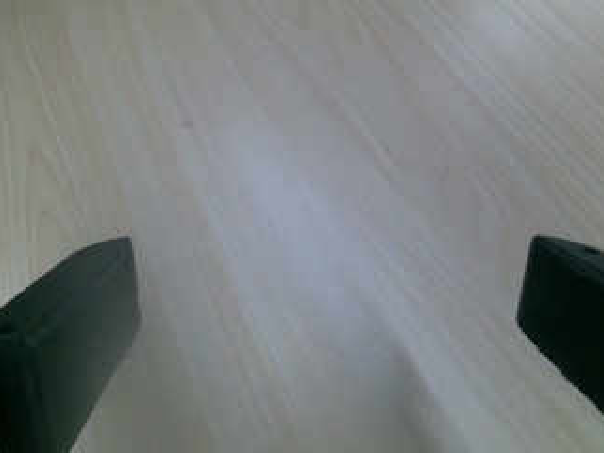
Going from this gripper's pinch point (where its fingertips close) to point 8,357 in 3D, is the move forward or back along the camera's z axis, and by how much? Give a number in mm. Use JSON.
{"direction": "back", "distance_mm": 56}

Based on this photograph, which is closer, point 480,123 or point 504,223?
point 504,223

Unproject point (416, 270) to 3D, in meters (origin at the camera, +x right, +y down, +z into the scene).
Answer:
(0.048, 0.019, 0.173)

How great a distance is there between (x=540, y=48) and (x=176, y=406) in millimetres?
254

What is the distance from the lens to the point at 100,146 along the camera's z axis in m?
0.209

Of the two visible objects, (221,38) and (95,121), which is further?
(221,38)

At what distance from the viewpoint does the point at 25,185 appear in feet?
0.655

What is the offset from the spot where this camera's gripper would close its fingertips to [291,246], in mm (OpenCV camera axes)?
(-10, 2, 68)

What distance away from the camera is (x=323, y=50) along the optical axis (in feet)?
0.766

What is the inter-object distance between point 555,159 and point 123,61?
237mm

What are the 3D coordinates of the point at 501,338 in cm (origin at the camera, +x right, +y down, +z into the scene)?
(7.6, 4.3, 15.9)

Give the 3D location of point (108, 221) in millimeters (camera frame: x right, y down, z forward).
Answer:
(-90, -2, 189)

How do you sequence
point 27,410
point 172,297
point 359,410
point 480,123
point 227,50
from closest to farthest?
1. point 27,410
2. point 359,410
3. point 172,297
4. point 480,123
5. point 227,50

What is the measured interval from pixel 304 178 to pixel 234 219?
3.9 centimetres

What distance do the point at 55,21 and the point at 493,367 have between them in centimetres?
31.0

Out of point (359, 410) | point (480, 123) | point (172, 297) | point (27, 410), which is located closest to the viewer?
point (27, 410)

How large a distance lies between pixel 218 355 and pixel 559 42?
24.1 centimetres

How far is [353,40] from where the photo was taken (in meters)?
0.236

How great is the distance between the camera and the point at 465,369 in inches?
6.09

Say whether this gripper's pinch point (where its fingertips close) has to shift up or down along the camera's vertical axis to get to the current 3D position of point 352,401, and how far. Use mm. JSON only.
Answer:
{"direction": "down", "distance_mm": 58}

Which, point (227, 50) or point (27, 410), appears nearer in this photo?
point (27, 410)

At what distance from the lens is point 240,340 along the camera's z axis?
0.163 m

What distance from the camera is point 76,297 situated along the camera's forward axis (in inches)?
2.68

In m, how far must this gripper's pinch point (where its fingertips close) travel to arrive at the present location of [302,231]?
0.071

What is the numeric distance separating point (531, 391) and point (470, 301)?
0.122ft

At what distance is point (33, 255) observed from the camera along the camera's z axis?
7.18 inches

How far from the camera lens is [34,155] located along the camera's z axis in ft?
0.681
